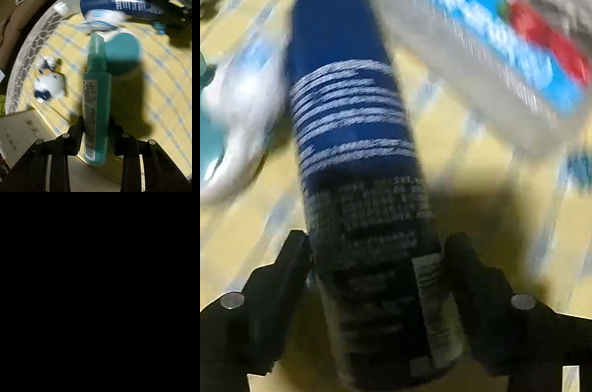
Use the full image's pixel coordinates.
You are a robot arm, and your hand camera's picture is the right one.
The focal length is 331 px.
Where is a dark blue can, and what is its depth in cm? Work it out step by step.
Position in the image: (358, 143)
Edge pixels: (303, 202), (422, 172)
Apparent size = √((422 - 303)² + (202 - 172)²) = 123 px
Physical size ≈ 4.2 cm
Distance from the camera = focal length · physical size / apparent size = 331 · 4.2 / 123 = 11.3 cm
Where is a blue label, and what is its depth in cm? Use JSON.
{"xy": [481, 35], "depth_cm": 13.4}
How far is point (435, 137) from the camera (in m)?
0.162
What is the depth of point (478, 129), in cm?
16.3
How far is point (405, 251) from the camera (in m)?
0.093
